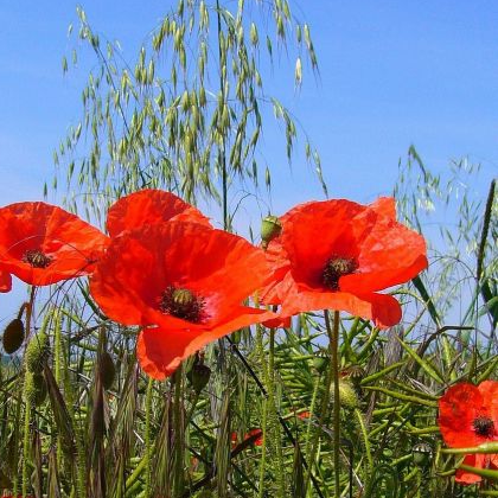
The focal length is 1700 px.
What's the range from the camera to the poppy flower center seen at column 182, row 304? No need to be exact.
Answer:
Somewhere near 0.70 metres.
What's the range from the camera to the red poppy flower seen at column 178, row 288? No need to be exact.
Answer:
Somewhere near 0.71 metres.
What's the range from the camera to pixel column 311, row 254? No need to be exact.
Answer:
Somewhere near 0.76 metres.
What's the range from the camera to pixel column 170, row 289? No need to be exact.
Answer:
Somewhere near 0.71 metres.
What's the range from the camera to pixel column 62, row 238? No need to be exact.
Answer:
Somewhere near 0.81 metres.
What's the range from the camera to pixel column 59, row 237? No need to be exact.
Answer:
Somewhere near 0.81 metres.
